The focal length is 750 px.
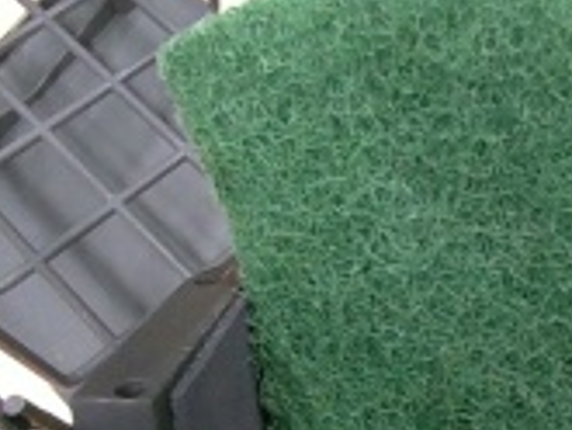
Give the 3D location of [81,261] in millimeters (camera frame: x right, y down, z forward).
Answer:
(-46, 12, 191)

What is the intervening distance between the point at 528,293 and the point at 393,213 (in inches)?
0.65

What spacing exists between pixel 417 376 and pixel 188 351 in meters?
0.024

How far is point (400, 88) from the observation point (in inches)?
3.02

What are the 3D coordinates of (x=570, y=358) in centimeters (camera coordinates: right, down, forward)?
(3.0, 1.5, 7.6)

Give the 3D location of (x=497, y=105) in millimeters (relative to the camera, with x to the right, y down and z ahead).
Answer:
(21, -11, 74)

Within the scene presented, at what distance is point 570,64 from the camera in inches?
2.83

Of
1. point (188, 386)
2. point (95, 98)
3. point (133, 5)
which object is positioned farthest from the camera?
point (133, 5)

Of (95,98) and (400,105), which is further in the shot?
(95,98)

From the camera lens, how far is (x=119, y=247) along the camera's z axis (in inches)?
7.44

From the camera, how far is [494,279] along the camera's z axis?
7.7cm

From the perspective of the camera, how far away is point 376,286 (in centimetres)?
8.0

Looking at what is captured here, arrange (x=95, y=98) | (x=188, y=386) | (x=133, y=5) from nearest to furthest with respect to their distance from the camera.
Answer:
(x=188, y=386) → (x=95, y=98) → (x=133, y=5)

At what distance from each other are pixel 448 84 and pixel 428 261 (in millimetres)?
18

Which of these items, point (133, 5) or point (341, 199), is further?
point (133, 5)

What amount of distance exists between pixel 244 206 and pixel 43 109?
0.140m

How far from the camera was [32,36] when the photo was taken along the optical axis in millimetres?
204

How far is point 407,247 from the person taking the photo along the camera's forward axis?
79mm

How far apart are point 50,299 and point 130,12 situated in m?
0.078

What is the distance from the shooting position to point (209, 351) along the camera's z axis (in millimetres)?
80

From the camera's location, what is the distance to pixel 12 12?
0.272 metres

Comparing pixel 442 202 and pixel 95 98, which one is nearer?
pixel 442 202
